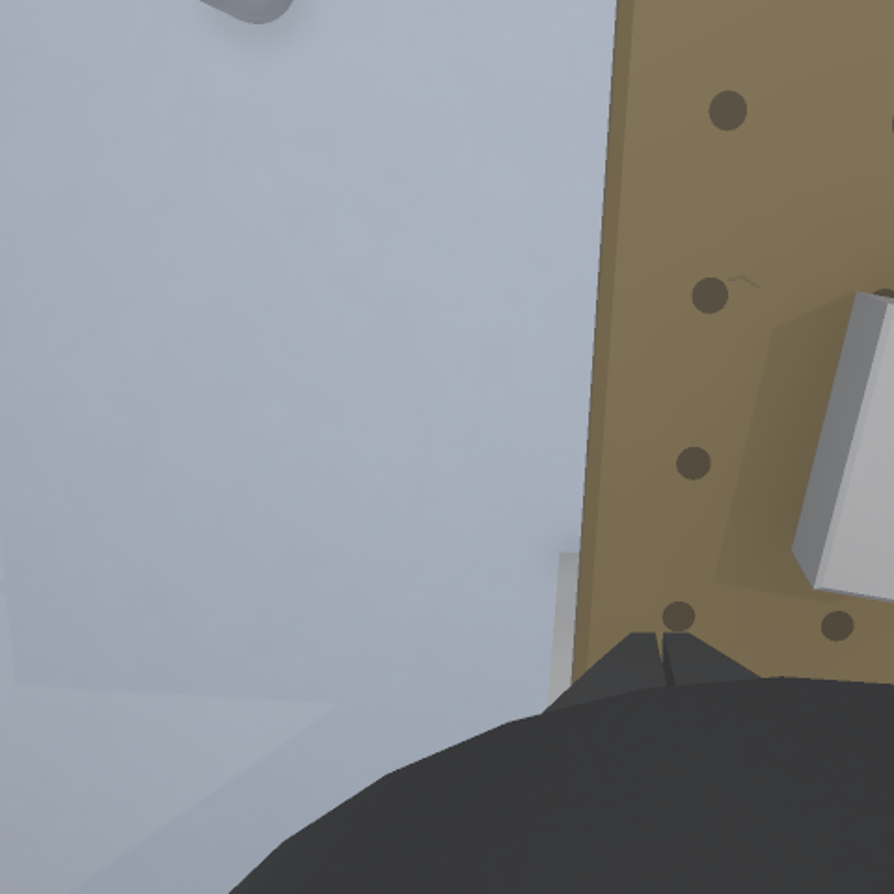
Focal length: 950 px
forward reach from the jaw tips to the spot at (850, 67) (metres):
0.020
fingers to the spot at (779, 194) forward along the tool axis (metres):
0.020
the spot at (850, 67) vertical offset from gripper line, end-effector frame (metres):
up: 0.081
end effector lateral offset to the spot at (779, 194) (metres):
right: 0.017
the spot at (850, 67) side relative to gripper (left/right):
right
